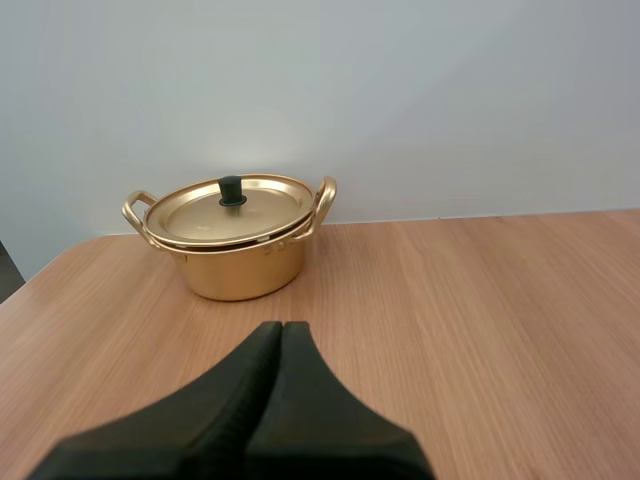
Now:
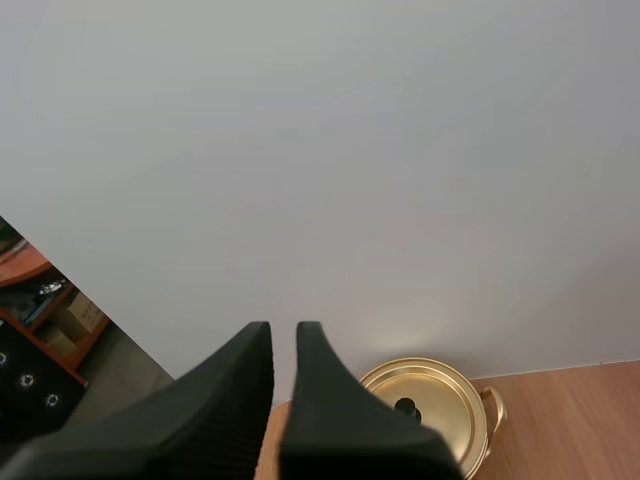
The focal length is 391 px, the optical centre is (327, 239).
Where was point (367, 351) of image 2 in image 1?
[209, 169]
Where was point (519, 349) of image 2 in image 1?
[365, 188]
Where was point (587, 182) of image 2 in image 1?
out of view
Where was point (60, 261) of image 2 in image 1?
out of view
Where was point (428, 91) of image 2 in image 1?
out of view
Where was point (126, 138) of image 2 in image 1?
out of view
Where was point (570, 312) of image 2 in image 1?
[414, 139]
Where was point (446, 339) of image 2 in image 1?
[294, 161]
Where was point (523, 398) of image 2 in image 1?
[361, 236]
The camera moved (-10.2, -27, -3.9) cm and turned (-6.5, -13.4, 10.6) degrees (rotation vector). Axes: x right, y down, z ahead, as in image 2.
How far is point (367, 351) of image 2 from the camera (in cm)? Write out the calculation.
In image 1: (209, 169)
Lens distortion: small
Without the rotation = (209, 169) rotated by (6.5, 13.4, -10.6) degrees = (287, 141)
Parallax in y = 141 - 351 = -210 px
Pixels from centre = 141 - 239 = -98 px
Depth = (focal length * move down - pixels from centre * move ahead) / parallax = (391 * (-27) - (-98) * (-3.9)) / (-210) = (-10557 - 382.2) / (-210) = -10939.2 / (-210) = 52.1 cm
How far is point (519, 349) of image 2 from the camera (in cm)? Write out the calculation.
In image 1: (365, 188)
Lens distortion: small
Without the rotation = (365, 188) rotated by (6.5, 13.4, -10.6) degrees = (447, 123)
Parallax in y = 123 - 349 = -226 px
Pixels from centre = 123 - 239 = -116 px
Depth = (focal length * move down - pixels from centre * move ahead) / parallax = (391 * (-27) - (-116) * (-3.9)) / (-226) = (-10557 - 452.4) / (-226) = -11009.4 / (-226) = 48.7 cm
